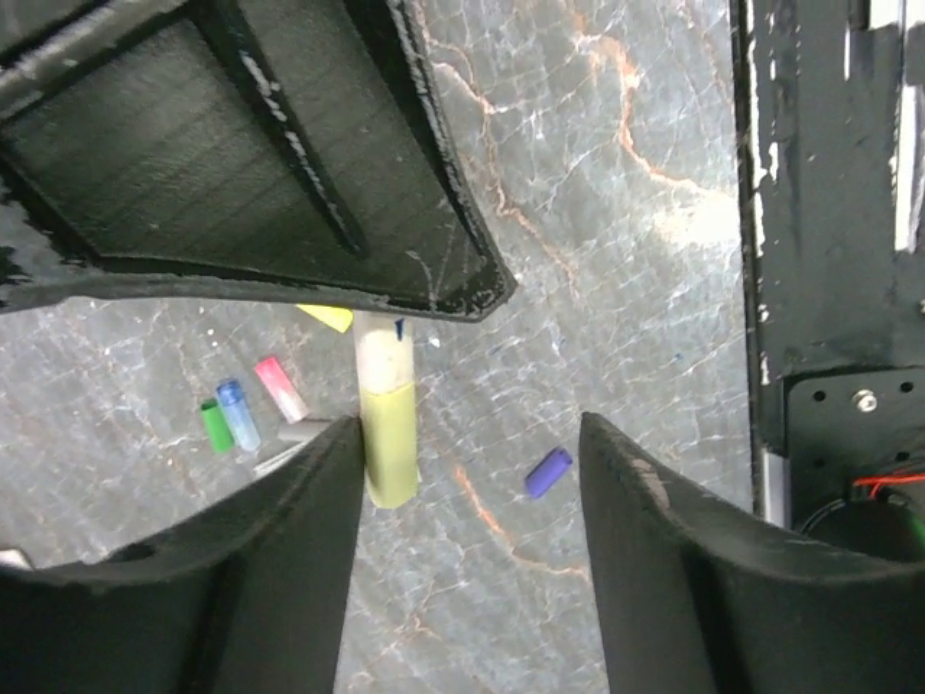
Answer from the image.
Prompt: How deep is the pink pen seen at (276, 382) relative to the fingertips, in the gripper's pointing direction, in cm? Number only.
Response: 13.2

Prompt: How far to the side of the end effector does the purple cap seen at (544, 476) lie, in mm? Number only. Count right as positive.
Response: 40

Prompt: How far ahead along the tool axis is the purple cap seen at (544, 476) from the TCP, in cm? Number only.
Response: 9.0

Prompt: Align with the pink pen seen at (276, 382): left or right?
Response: left

